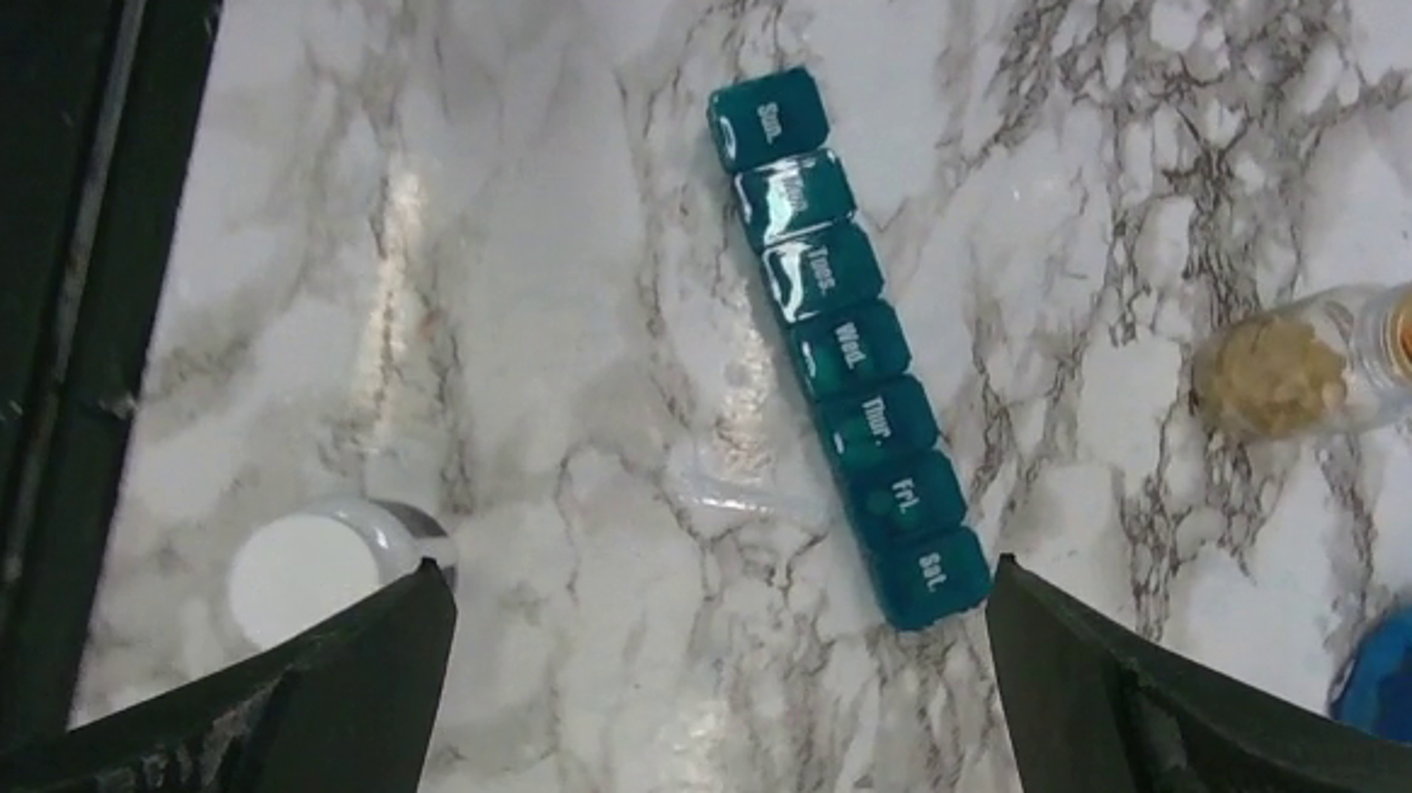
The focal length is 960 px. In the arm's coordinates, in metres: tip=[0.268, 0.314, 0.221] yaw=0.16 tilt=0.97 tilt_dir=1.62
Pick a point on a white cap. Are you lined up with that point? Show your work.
White cap: pixel (302, 566)
Spot straight below the gripper: (650, 577)
Offset right in the picture ≈ -0.095 m
Offset up in the picture ≈ 0.005 m
Picture right, in the arm's axes = (cos(yaw), sin(yaw)) = (cos(0.16), sin(0.16)) = (0.987, 0.159)
Picture up, in the arm's axes = (-sin(yaw), cos(yaw)) = (-0.159, 0.987)
Move = offset right × picture right + offset up × picture up = -0.095 × (0.987, 0.159) + 0.005 × (-0.159, 0.987) = (-0.095, -0.010) m
New position = tip + move = (0.268, 0.314) + (-0.095, -0.010) = (0.173, 0.304) m
Length of the move = √((-0.095)² + (-0.010)²) = 0.096 m
Lined up (within 0.02 m)? 0.096 ≥ 0.02, so no
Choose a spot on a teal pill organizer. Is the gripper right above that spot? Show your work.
Teal pill organizer: pixel (799, 195)
Spot straight below the gripper: (650, 577)
Offset right in the picture ≈ 0.051 m
Offset up in the picture ≈ 0.135 m
Picture right, in the arm's axes = (cos(yaw), sin(yaw)) = (cos(0.16), sin(0.16)) = (0.987, 0.159)
Picture up, in the arm's axes = (-sin(yaw), cos(yaw)) = (-0.159, 0.987)
Move = offset right × picture right + offset up × picture up = 0.051 × (0.987, 0.159) + 0.135 × (-0.159, 0.987) = (0.029, 0.141) m
New position = tip + move = (0.268, 0.314) + (0.029, 0.141) = (0.297, 0.455) m
Length of the move = √(0.029² + 0.141²) = 0.144 m
Lined up (within 0.02 m)? 0.144 ≥ 0.02, so no
